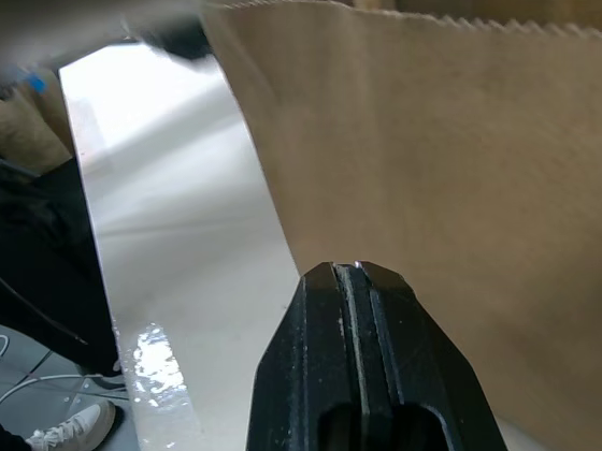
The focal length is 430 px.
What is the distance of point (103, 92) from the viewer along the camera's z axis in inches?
18.14

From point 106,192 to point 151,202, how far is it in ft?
0.162

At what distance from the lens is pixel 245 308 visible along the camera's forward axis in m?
0.210

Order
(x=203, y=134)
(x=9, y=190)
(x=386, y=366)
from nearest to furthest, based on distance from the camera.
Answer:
1. (x=386, y=366)
2. (x=203, y=134)
3. (x=9, y=190)

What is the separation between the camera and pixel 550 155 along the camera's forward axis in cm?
6.8

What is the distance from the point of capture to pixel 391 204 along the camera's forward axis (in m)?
0.107

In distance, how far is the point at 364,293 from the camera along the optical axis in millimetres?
75

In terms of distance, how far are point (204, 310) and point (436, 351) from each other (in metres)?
0.169

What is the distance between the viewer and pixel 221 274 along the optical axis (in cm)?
23.0

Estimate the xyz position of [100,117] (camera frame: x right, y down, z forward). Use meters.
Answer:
(-0.196, -0.106, 0.419)

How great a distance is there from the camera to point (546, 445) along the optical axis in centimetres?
12.6

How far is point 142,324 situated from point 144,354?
19 millimetres

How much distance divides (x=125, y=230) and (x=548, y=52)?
0.271 meters

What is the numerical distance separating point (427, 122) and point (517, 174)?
20mm

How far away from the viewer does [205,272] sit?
0.771 ft

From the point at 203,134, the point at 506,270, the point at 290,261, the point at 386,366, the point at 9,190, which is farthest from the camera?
the point at 9,190

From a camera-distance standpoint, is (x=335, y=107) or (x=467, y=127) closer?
(x=467, y=127)

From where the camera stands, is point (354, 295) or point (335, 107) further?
point (335, 107)

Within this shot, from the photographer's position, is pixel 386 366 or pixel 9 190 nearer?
pixel 386 366

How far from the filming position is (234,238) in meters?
0.246

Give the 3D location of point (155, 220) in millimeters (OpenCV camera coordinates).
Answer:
(-96, -3, 283)

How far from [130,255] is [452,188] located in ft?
0.737

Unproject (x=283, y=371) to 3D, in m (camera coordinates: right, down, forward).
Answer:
(-0.003, 0.022, 0.062)
